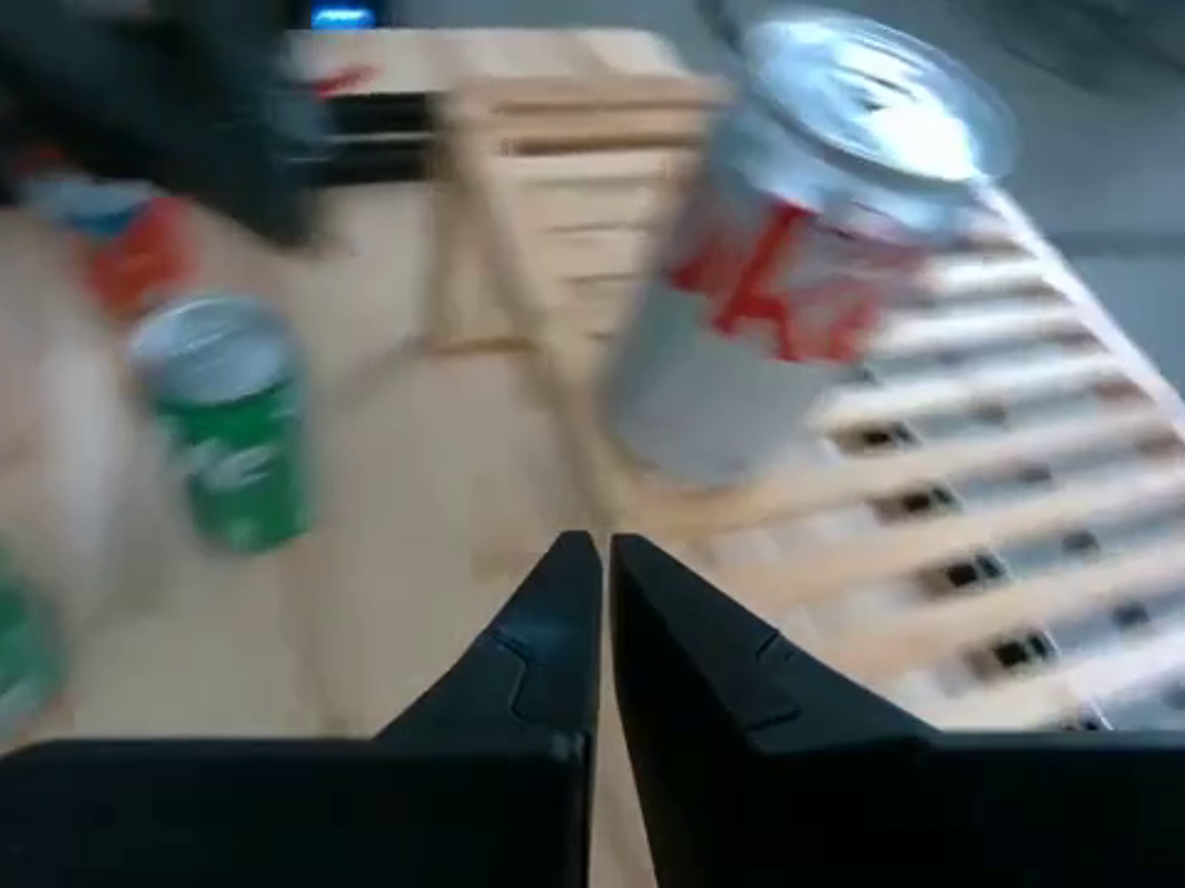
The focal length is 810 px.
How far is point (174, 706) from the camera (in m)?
0.343
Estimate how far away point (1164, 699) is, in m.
0.243
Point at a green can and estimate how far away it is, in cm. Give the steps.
Position in the image: (211, 346)
Edges: (172, 445), (300, 395)
Apparent size = √((300 - 172)² + (445 - 395)²) = 137 px
True size ≈ 5.1 cm
Depth = focal length · true size / apparent size = 810 · 5.1 / 137 = 30.2 cm
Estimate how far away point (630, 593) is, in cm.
8.9
